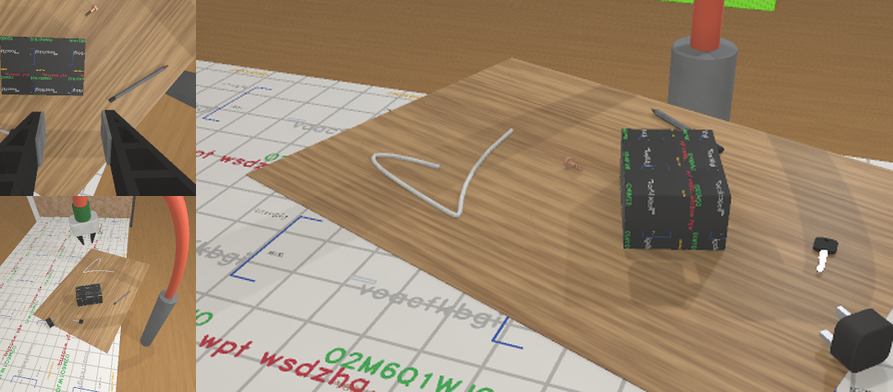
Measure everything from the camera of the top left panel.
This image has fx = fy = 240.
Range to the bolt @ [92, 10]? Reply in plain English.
In camera coordinates, the bolt @ [92, 10] has a depth of 403mm.
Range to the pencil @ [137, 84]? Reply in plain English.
In camera coordinates, the pencil @ [137, 84] has a depth of 449mm.
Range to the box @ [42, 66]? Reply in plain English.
In camera coordinates, the box @ [42, 66] has a depth of 364mm.
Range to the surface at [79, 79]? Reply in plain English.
In camera coordinates, the surface at [79, 79] has a depth of 378mm.
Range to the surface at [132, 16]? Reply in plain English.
In camera coordinates, the surface at [132, 16] has a depth of 425mm.
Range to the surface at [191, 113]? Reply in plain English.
In camera coordinates, the surface at [191, 113] has a depth of 1179mm.
